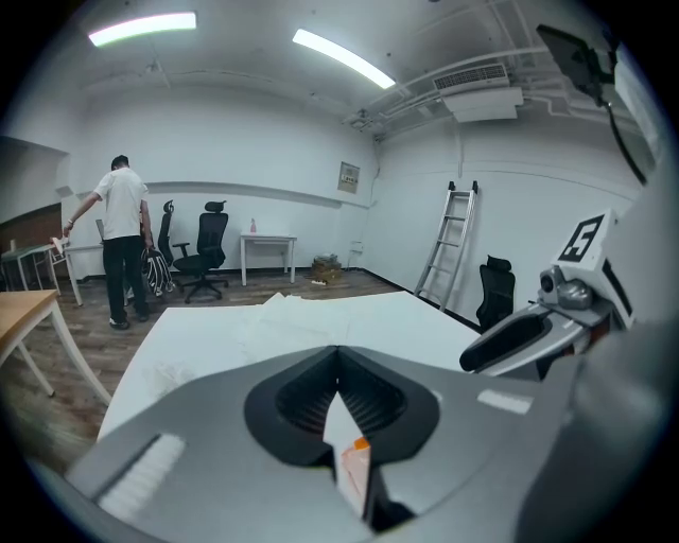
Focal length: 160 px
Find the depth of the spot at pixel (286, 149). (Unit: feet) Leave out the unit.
6.4

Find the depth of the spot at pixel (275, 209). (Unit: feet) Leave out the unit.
7.4

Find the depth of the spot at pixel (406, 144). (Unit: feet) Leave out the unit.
7.0

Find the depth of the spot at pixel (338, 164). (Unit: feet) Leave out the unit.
7.8

